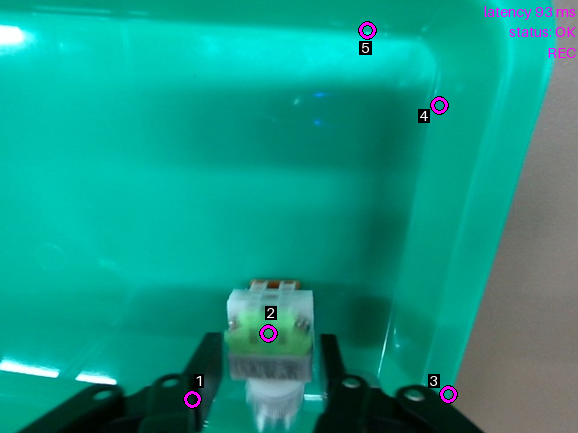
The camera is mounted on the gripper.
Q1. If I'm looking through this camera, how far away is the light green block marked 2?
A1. 0.144 m

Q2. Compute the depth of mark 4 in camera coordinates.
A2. 0.130 m

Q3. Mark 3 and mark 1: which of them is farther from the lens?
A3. Mark 3

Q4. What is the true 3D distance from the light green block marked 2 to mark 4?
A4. 0.111 m

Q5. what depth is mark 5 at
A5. 0.123 m

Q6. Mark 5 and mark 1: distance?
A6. 0.141 m

